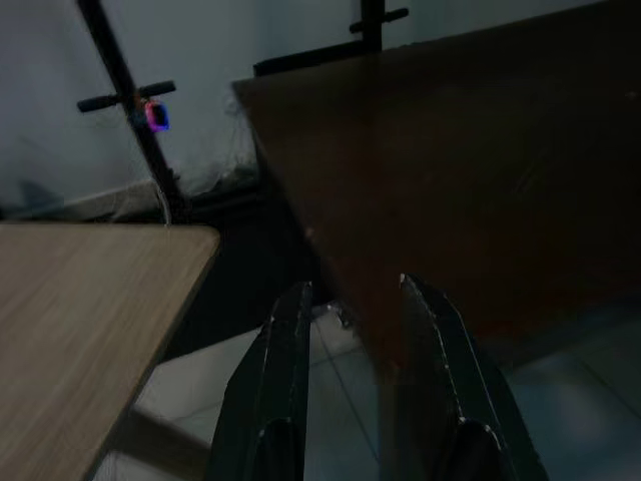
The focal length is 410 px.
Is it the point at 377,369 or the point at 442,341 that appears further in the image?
the point at 377,369

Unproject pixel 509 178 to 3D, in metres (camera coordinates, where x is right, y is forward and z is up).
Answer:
(0.181, 0.400, 0.060)

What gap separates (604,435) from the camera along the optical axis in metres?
0.810

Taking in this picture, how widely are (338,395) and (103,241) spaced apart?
717 mm

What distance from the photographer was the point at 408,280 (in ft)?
0.355

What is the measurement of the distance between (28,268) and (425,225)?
34.6 centimetres

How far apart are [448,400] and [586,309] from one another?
25.8 cm

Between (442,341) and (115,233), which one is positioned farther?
(115,233)

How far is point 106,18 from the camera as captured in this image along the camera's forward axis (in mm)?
954

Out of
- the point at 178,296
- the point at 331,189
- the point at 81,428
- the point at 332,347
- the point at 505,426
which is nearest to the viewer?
the point at 505,426

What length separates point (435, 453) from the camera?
73 mm

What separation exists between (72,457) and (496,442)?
0.810ft

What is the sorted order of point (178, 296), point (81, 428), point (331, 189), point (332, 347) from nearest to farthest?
point (81, 428) → point (178, 296) → point (331, 189) → point (332, 347)

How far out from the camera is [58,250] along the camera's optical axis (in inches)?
14.56

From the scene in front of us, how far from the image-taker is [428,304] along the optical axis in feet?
0.296

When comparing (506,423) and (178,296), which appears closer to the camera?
(506,423)

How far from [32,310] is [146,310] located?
93 mm

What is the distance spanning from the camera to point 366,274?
0.320 metres

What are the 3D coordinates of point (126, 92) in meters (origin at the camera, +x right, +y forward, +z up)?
(-0.500, 1.030, 0.371)

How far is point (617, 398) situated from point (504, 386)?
103.0 cm

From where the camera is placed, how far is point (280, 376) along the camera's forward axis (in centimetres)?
7.3

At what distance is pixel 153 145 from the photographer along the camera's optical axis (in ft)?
3.744

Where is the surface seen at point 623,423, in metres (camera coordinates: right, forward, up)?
(0.601, 0.824, -0.369)
